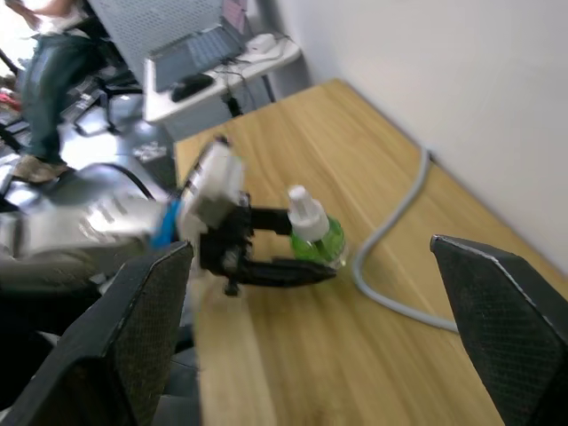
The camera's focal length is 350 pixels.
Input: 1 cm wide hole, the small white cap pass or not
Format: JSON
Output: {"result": false}
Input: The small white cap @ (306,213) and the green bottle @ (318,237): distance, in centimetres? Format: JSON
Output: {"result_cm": 2.8}
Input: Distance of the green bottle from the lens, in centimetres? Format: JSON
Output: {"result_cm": 31.4}
